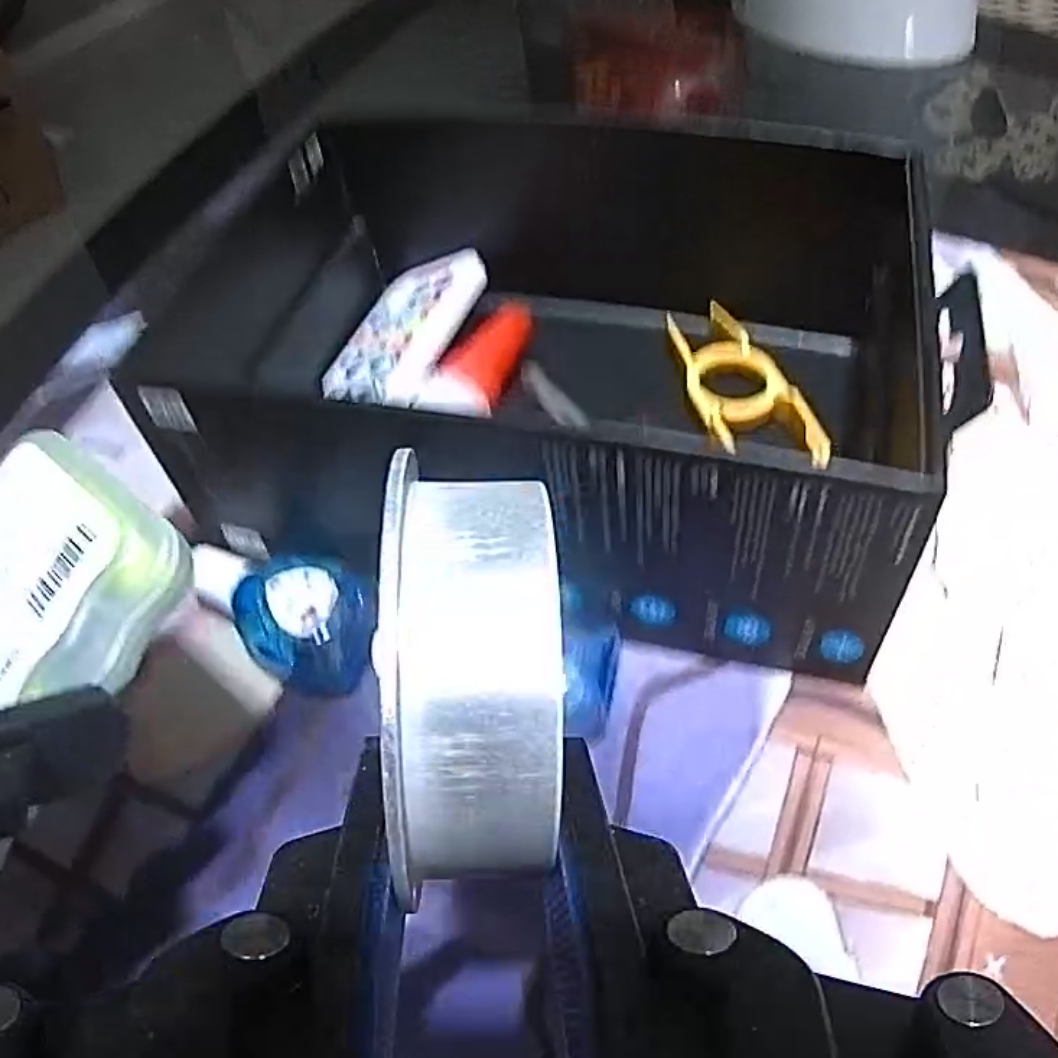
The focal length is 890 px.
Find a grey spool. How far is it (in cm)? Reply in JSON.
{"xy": [471, 676], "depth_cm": 9.0}
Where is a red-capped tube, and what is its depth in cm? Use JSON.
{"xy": [487, 355], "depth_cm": 24.4}
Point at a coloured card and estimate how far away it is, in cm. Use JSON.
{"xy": [409, 328], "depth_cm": 25.1}
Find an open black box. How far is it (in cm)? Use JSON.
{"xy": [745, 543], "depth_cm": 15.8}
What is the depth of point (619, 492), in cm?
15.8
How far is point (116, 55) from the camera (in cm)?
175.9
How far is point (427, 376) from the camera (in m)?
0.24
